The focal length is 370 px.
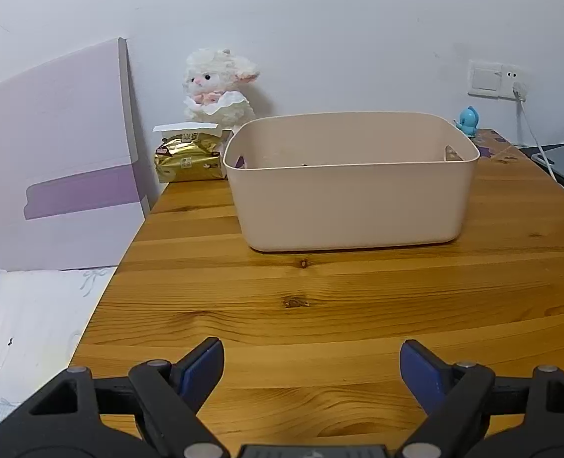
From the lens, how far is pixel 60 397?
0.079 meters

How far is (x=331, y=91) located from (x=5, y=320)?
3.391 ft

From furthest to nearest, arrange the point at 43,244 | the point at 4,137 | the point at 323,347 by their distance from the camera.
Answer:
1. the point at 43,244
2. the point at 4,137
3. the point at 323,347

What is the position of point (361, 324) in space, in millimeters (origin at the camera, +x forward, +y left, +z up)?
(345, -76, -92)

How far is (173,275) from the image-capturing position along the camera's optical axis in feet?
1.465

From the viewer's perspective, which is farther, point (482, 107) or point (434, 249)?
point (482, 107)

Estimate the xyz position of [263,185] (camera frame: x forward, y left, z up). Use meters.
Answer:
(0.390, 0.020, 0.046)

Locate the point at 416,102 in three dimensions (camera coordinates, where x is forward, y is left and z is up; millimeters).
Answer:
(803, -311, 305)

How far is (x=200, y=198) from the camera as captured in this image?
2.006ft

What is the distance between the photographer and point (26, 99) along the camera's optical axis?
0.729 m

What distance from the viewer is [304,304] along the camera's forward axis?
38.0 cm

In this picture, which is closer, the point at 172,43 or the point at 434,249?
the point at 434,249

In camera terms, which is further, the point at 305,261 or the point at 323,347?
the point at 305,261

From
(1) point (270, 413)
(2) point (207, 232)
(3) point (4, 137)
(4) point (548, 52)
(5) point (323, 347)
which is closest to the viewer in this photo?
(1) point (270, 413)

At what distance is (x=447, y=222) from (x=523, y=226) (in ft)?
0.527

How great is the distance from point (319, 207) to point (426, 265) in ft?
0.465

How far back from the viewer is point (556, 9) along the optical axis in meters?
0.621

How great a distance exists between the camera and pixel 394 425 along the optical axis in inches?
9.85

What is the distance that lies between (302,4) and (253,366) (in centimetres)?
71.7

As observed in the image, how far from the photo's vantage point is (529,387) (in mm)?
74

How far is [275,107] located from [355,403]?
0.700 meters

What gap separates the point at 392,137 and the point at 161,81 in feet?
1.810

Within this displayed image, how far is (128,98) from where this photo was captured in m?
0.771
